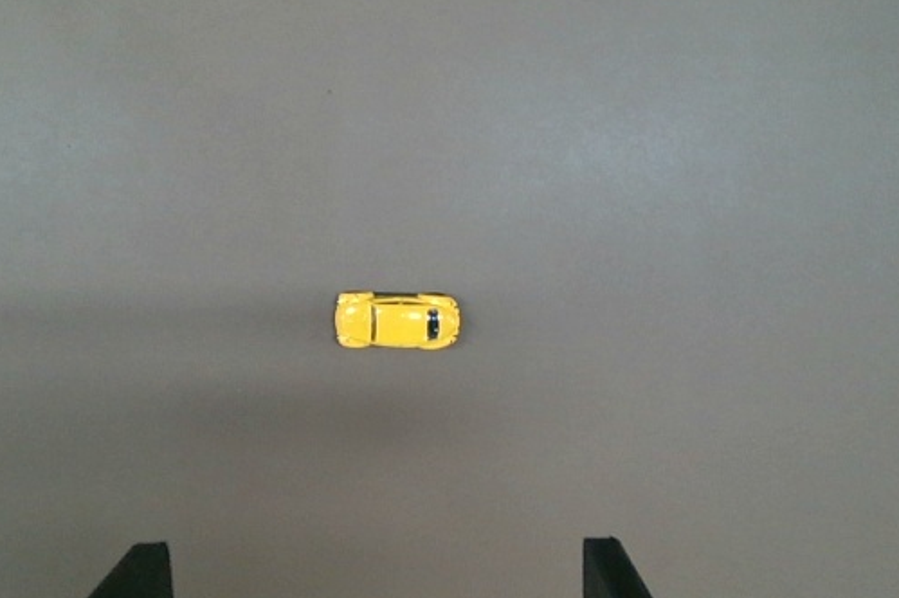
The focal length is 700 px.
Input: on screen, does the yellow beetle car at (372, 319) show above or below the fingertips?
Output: Above.
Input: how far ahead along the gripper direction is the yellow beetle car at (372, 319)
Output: 40.9 cm.
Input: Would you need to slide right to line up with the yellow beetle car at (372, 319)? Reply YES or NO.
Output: NO.
